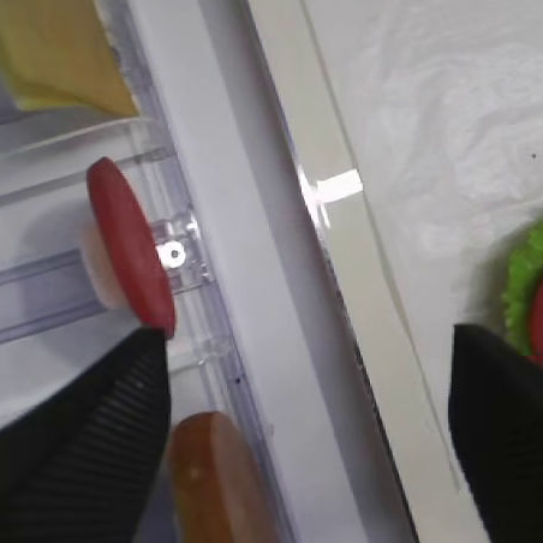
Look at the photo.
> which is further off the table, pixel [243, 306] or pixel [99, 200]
pixel [99, 200]
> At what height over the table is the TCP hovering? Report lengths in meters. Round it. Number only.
0.19
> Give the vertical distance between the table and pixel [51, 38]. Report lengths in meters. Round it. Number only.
0.07
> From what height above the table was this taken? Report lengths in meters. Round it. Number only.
0.31
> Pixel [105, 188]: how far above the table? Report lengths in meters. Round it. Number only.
0.08
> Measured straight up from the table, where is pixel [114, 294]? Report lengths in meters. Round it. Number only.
0.06
